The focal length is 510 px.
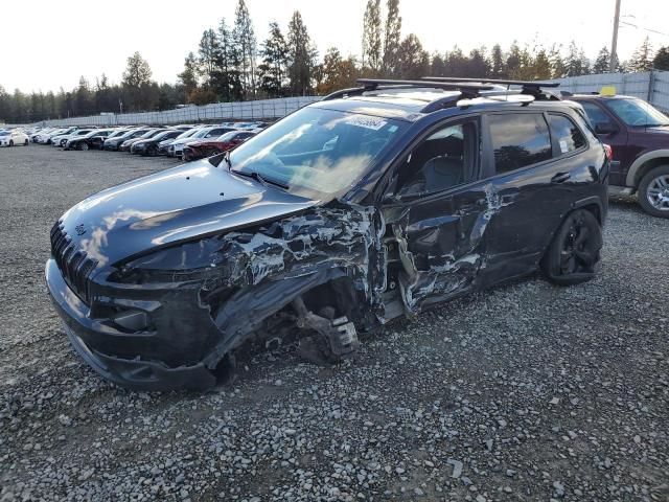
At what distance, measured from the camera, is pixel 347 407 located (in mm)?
2906

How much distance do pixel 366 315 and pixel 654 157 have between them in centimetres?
649

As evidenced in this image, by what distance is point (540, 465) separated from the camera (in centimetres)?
249

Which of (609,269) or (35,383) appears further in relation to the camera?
(609,269)

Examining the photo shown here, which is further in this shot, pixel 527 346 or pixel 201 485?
pixel 527 346

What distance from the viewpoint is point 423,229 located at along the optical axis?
345cm

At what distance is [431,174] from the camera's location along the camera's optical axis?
3.58m

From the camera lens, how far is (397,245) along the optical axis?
3.37 meters

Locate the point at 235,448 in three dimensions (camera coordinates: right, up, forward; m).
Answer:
(-0.50, -1.00, 2.57)

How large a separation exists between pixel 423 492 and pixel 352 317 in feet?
3.85

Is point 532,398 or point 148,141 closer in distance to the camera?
point 532,398

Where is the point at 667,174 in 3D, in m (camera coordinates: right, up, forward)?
(4.96, 1.14, 7.58)

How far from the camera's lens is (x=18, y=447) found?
2.56 meters

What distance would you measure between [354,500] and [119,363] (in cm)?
138

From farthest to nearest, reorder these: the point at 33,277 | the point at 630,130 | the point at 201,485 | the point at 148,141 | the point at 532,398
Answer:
the point at 148,141
the point at 630,130
the point at 33,277
the point at 532,398
the point at 201,485

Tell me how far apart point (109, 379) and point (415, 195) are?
2.16 meters

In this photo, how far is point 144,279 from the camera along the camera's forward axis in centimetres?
255

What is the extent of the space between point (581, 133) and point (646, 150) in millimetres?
3821

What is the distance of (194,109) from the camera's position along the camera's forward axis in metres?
57.2

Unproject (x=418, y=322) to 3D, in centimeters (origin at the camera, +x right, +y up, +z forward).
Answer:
(65, -55, 392)

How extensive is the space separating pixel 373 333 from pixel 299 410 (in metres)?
0.94

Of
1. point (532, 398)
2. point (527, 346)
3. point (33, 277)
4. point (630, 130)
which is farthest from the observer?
point (630, 130)

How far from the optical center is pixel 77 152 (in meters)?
30.2
